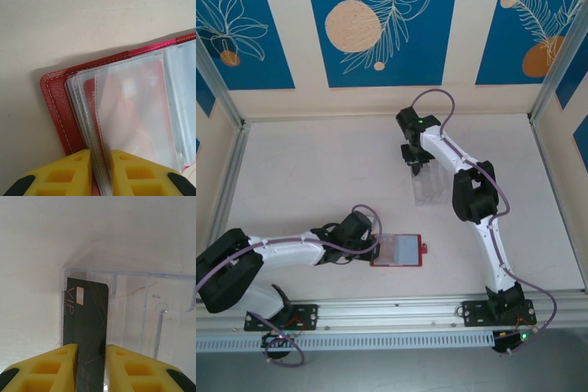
Input: To get my fingers lined up with the black credit card at (87,318), which way and how far do I move sideways? (in cm)
Output: From here, 0.3 centimeters to the left.
Input: How far forward must the end effector still travel before its fingertips come level with the black credit card at (87,318)? (in cm)
Output: 1.5 centimeters along the approach axis.
Input: Up or down, going by the wrist camera, to point the end effector at the black credit card at (87,318)?
Output: Go up to aim at the black credit card at (87,318).
